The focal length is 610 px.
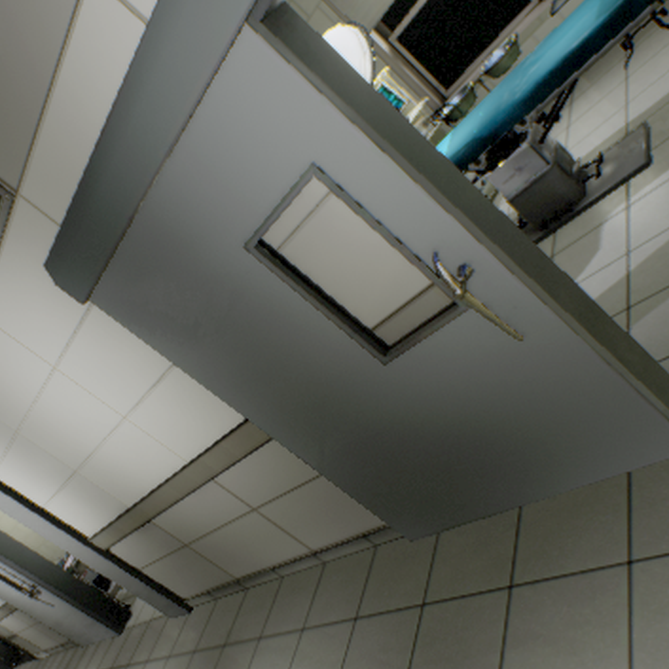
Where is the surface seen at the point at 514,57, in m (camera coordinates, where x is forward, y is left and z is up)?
(5.96, -1.47, 2.30)

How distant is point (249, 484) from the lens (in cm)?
353

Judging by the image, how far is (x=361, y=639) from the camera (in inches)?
119

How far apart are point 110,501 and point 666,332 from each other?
357cm

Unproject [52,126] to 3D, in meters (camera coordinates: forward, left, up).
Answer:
(2.34, 1.09, 0.79)

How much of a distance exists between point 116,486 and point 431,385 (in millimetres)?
2592

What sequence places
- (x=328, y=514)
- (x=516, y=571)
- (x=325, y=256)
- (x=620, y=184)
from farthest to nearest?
(x=620, y=184), (x=328, y=514), (x=516, y=571), (x=325, y=256)

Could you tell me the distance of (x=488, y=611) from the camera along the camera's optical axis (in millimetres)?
2550

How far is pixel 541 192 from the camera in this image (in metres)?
4.59

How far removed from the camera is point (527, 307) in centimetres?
221

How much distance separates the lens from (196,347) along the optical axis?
2784 mm

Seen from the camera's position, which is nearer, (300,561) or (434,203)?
(434,203)

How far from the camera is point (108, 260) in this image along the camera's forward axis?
252cm

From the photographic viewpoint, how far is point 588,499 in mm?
2609

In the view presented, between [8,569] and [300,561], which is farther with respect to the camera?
[8,569]

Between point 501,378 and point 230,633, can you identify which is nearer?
point 501,378

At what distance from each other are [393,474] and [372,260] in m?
1.15

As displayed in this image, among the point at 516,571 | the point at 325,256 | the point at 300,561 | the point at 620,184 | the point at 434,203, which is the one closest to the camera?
the point at 434,203

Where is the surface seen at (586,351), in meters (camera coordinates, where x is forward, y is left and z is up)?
(2.26, -0.85, -0.08)

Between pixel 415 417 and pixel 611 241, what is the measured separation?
1.98 meters

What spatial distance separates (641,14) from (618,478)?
8.38ft

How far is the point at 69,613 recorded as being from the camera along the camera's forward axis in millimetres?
6199

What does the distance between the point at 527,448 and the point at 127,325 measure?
6.10 feet
